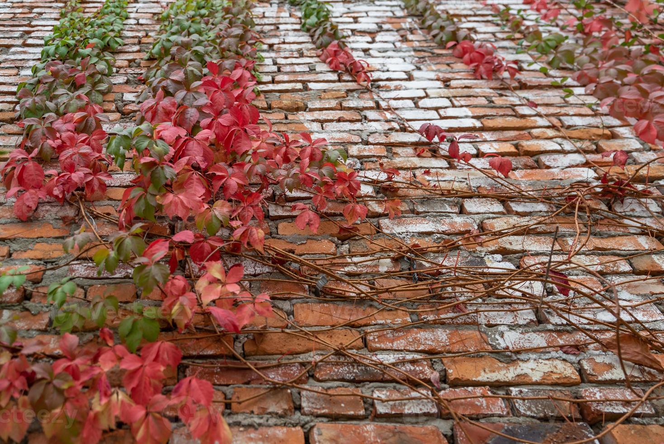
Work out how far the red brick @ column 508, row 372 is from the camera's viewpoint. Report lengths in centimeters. 103.0
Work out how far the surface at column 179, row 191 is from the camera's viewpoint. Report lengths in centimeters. 111.2
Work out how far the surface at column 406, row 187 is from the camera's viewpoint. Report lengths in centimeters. 133.5
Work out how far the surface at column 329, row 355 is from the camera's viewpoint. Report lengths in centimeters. 102.2
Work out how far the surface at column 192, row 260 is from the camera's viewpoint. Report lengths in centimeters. 108.7
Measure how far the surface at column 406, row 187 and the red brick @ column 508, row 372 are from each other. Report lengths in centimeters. 49.6
